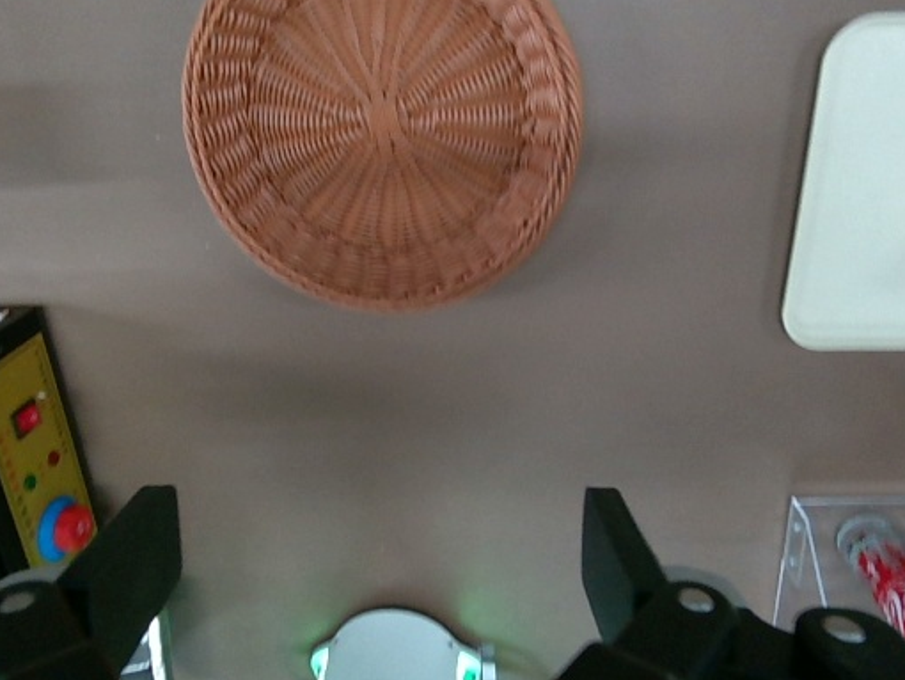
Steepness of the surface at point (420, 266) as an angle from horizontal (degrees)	53
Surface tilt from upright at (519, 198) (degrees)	33
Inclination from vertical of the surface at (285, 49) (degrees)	89
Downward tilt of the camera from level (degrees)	63
